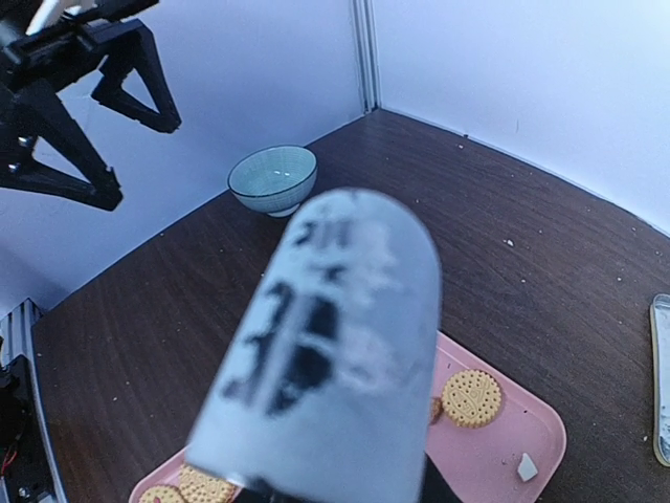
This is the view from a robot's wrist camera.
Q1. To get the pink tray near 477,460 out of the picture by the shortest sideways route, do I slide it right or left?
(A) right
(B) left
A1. A

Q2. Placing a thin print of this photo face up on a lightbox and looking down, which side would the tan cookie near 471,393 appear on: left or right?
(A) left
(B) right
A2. B

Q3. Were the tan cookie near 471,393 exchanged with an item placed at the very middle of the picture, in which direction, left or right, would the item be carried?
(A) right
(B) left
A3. A

